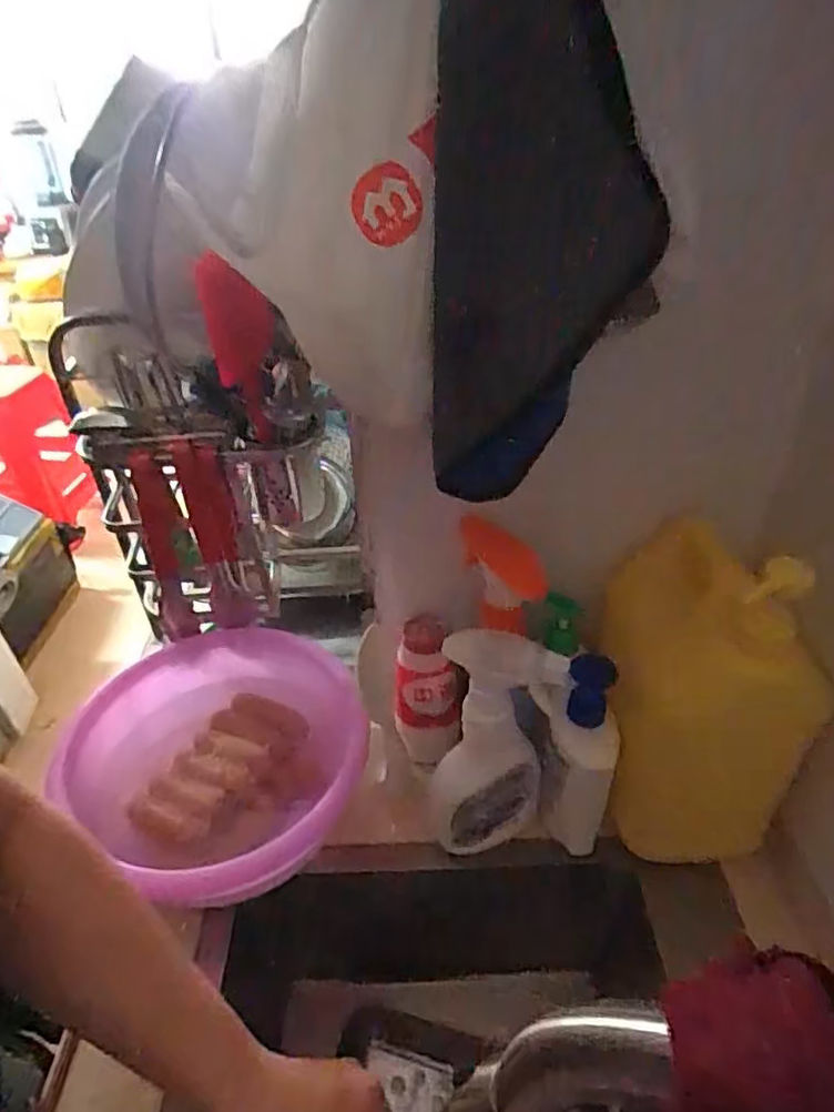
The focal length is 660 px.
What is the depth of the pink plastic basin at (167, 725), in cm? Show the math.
Opposite edges: (47, 769), (363, 769)
Real size ≈ 29.8 cm
Size in pixels = 363 - 47 = 316 px
Distance from the camera = focal length × real size / size in pixels = 660 × 29.8 / 316 = 62.2 cm
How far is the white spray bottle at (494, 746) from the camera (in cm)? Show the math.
Opposite edges: (506, 633), (485, 851)
Real size ≈ 18.4 cm
Size in pixels = √((506 - 485)² + (851 - 633)²) = 219 px
Distance from the camera = focal length × real size / size in pixels = 660 × 18.4 / 219 = 55.5 cm
